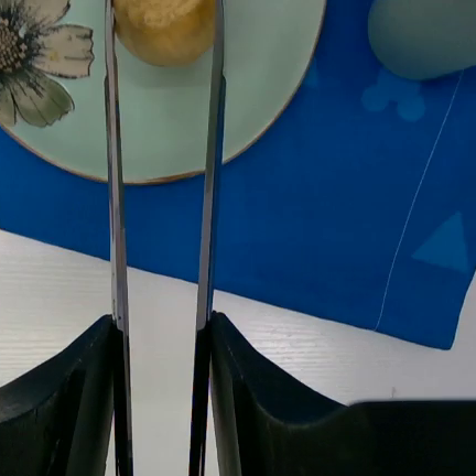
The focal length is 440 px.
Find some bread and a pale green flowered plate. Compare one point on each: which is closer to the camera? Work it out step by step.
Bread: at (160, 26), depth ~ 18.9 cm
Pale green flowered plate: at (267, 99), depth ~ 22.4 cm
Depths: 18.9 < 22.4
Closer: bread
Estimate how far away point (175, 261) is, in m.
0.255
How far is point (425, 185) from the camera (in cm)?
24.1
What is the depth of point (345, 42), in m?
0.230
